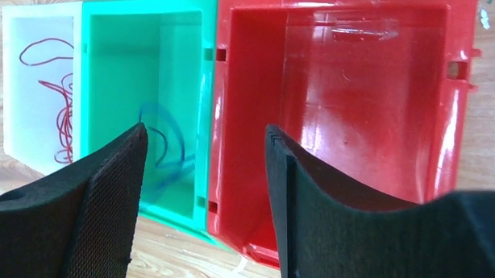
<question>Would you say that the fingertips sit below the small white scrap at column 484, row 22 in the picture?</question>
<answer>Yes</answer>
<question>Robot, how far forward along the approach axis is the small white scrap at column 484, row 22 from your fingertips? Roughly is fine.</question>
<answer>3 in</answer>
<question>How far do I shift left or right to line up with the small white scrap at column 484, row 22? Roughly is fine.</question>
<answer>Right by 6 in</answer>
